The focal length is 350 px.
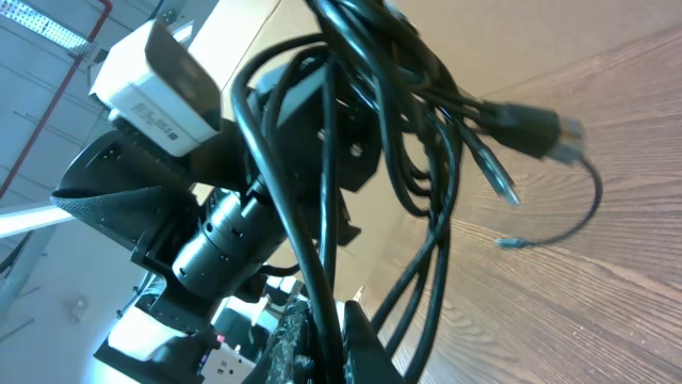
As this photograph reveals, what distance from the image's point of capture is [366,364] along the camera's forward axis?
0.061 m

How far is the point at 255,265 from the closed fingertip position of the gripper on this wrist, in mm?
140

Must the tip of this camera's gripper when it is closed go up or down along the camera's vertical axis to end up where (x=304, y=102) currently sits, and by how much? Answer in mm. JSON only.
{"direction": "up", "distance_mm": 74}

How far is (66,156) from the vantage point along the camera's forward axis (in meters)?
2.692

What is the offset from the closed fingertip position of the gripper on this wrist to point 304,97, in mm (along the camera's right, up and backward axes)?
(-15, 77, -63)

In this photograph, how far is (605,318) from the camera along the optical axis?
383 mm

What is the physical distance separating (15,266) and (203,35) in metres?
3.189

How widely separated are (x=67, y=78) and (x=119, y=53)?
332.5 cm

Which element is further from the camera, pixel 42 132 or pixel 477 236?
pixel 42 132

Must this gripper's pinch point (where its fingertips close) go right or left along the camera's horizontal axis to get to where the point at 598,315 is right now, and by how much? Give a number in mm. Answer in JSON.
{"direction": "right", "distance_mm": 298}

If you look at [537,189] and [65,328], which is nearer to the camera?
[537,189]

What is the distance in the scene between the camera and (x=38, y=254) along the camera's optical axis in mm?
3041

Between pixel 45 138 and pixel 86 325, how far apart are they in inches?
67.01

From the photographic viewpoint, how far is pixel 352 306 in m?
0.087

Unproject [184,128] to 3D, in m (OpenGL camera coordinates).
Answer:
(-0.065, 0.026, -0.145)

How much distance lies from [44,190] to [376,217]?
2.919m

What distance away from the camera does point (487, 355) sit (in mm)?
503

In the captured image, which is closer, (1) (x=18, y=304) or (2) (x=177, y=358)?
(2) (x=177, y=358)

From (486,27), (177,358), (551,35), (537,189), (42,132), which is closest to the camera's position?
(177,358)

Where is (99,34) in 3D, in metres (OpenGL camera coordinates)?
(-1.831, 1.192, -2.630)

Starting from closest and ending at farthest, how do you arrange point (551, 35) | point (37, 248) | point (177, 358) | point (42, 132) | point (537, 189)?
point (177, 358) → point (537, 189) → point (551, 35) → point (42, 132) → point (37, 248)

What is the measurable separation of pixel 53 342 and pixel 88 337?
290mm

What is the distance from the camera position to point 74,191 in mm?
190

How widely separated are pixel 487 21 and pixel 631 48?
251 mm

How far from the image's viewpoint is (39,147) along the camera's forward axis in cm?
268.7

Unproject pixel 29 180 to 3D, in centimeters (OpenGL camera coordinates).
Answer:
(-242.7, 7.3, -269.3)

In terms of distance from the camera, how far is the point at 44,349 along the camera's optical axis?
307.7cm
